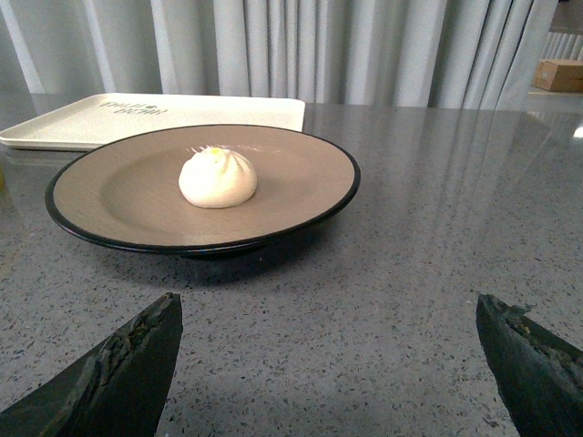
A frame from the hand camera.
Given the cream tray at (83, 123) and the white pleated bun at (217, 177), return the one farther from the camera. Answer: The cream tray is farther.
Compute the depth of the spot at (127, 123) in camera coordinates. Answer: 21.8 in, roughly.
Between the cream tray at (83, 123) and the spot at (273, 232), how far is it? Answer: Estimated: 19.6 in.
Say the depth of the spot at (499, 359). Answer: Approximately 3.5 in.
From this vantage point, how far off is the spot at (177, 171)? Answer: It's 12.7 in away.
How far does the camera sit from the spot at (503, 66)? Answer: Somewhere near 24.9 in.
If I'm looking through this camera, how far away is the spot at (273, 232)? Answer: 7.7 in, roughly.
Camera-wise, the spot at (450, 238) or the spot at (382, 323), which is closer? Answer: The spot at (382, 323) is closer to the camera.
